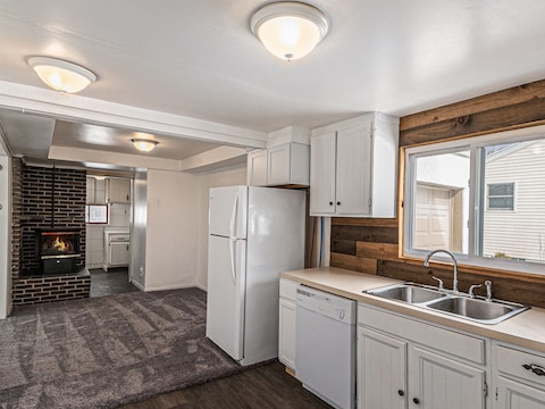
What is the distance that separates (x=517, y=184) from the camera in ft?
7.07

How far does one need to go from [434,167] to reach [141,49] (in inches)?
88.7

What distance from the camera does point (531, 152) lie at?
2.09 meters

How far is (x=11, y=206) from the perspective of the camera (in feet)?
15.6

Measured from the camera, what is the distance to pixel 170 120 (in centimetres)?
311

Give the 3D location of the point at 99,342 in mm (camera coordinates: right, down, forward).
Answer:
(-1842, 1487, 3760)

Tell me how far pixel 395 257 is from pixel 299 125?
1532mm

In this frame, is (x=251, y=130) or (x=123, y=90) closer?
(x=123, y=90)

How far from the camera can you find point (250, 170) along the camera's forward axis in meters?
3.95

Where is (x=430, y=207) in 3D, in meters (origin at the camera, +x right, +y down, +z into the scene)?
(1.34, 0.02, 2.76)

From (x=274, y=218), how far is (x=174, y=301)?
2846 millimetres

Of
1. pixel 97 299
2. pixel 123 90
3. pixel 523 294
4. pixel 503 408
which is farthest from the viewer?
pixel 97 299

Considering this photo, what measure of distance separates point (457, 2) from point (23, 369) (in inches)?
163

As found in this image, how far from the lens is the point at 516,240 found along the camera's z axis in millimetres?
2128

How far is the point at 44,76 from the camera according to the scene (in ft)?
7.15

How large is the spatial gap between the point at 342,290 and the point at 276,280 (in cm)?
109

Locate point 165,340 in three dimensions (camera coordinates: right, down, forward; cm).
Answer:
(-116, 149, 378)

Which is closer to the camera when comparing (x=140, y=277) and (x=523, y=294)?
(x=523, y=294)

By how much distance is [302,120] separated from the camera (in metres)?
3.15

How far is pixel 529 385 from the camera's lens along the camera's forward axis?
142 cm

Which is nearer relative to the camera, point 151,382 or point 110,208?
point 151,382

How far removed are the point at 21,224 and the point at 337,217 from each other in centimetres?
522

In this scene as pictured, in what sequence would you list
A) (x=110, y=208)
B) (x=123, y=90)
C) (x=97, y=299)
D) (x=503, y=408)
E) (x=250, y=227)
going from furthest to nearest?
1. (x=110, y=208)
2. (x=97, y=299)
3. (x=250, y=227)
4. (x=123, y=90)
5. (x=503, y=408)
